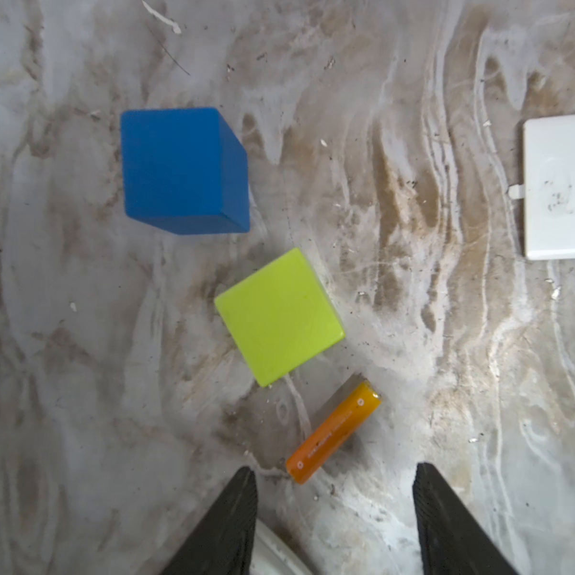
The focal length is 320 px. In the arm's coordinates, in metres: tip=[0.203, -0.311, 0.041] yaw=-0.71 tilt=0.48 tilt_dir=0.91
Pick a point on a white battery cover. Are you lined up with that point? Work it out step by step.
White battery cover: pixel (572, 187)
Where the gripper would land: (333, 449)
Error right in the picture ≈ 0.086 m
Error up in the picture ≈ 0.090 m
Picture right, in the arm's axes = (cos(yaw), sin(yaw)) = (cos(-0.71), sin(-0.71)) = (0.758, -0.652)
Picture up, in the arm's axes = (-sin(yaw), cos(yaw)) = (0.652, 0.758)
Move = error right × picture right + error up × picture up = 0.086 × (0.758, -0.652) + 0.090 × (0.652, 0.758) = (0.124, 0.012) m
New position = tip + move = (0.203, -0.311) + (0.124, 0.012) = (0.327, -0.299) m
Length of the move = √(0.124² + 0.012²) = 0.125 m
Lined up (within 0.02 m)? 0.125 ≥ 0.02, so no
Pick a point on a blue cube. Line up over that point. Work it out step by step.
Blue cube: pixel (184, 169)
Where the gripper would land: (333, 449)
Error right in the picture ≈ -0.044 m
Error up in the picture ≈ 0.088 m
Picture right, in the arm's axes = (cos(yaw), sin(yaw)) = (cos(-0.71), sin(-0.71)) = (0.758, -0.652)
Picture up, in the arm's axes = (-sin(yaw), cos(yaw)) = (0.652, 0.758)
Move = error right × picture right + error up × picture up = -0.044 × (0.758, -0.652) + 0.088 × (0.652, 0.758) = (0.024, 0.095) m
New position = tip + move = (0.203, -0.311) + (0.024, 0.095) = (0.227, -0.216) m
Length of the move = √(0.024² + 0.095²) = 0.098 m
Already lined up (within 0.02 m)? 0.098 ≥ 0.02, so no
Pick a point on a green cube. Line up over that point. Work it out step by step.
Green cube: pixel (279, 316)
Where the gripper would land: (333, 449)
Error right in the picture ≈ -0.016 m
Error up in the picture ≈ 0.047 m
Picture right, in the arm's axes = (cos(yaw), sin(yaw)) = (cos(-0.71), sin(-0.71)) = (0.758, -0.652)
Picture up, in the arm's axes = (-sin(yaw), cos(yaw)) = (0.652, 0.758)
Move = error right × picture right + error up × picture up = -0.016 × (0.758, -0.652) + 0.047 × (0.652, 0.758) = (0.019, 0.046) m
New position = tip + move = (0.203, -0.311) + (0.019, 0.046) = (0.222, -0.265) m
Length of the move = √(0.019² + 0.046²) = 0.050 m
Already lined up (within 0.02 m)? 0.050 ≥ 0.02, so no
